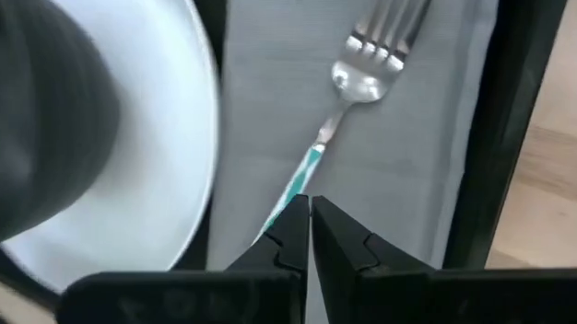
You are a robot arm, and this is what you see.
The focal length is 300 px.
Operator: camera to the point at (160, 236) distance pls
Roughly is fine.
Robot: ~20 centimetres
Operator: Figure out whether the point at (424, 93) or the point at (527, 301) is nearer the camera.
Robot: The point at (527, 301)
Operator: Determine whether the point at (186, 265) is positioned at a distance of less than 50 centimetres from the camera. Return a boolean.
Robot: True
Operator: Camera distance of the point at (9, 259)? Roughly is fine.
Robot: ~28 centimetres
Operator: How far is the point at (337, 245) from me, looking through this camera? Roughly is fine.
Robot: ~7 centimetres
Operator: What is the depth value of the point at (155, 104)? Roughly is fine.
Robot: ~19 centimetres
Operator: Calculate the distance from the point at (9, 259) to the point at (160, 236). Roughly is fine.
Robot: ~19 centimetres
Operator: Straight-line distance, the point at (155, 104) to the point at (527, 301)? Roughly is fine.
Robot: ~20 centimetres
